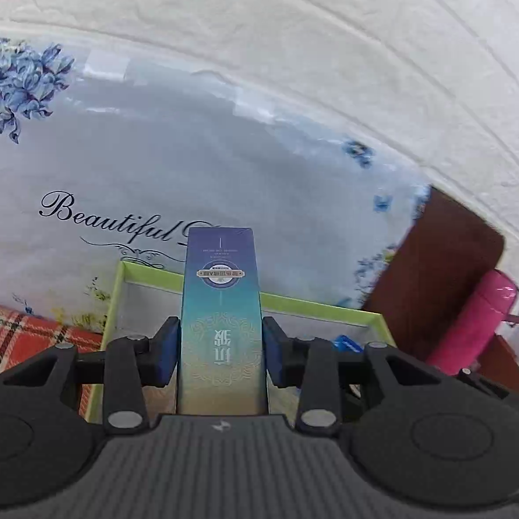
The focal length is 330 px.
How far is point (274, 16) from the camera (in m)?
0.20
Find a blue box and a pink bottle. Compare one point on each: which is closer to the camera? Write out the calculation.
Blue box: pixel (221, 370), depth ≈ 12.4 cm
Pink bottle: pixel (489, 304), depth ≈ 30.9 cm
Depths: 12.4 < 30.9
Closer: blue box
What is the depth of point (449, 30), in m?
0.20
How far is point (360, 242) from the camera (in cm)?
28.5
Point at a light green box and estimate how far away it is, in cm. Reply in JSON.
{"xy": [363, 326], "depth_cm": 33.6}
